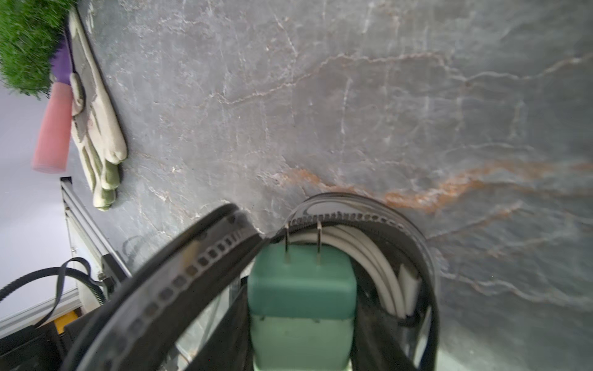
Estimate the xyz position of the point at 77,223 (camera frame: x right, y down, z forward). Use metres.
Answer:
(-0.431, 0.079, 0.406)

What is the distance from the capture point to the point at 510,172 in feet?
0.224

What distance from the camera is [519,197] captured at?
0.068 meters

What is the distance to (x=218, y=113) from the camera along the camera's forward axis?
0.451 ft

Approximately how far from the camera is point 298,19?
0.319 ft

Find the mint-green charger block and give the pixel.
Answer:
[301, 282]

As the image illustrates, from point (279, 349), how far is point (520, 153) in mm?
103

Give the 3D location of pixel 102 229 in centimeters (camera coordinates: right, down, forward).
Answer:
(-30.9, 7.3, 32.8)

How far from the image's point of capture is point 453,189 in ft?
0.253

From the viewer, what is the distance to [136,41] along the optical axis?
0.576 feet

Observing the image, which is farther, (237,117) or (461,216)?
(237,117)

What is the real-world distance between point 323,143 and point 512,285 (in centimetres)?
8.6

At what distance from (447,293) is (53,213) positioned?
662 millimetres

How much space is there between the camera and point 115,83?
0.692 ft

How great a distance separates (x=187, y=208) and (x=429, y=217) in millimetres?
176

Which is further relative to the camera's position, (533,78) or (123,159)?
(123,159)

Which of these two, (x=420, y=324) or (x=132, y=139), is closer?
(x=420, y=324)

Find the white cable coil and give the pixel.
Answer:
[382, 266]

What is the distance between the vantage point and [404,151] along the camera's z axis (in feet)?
0.274

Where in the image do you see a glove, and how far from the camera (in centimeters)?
(96, 128), 24.0 centimeters
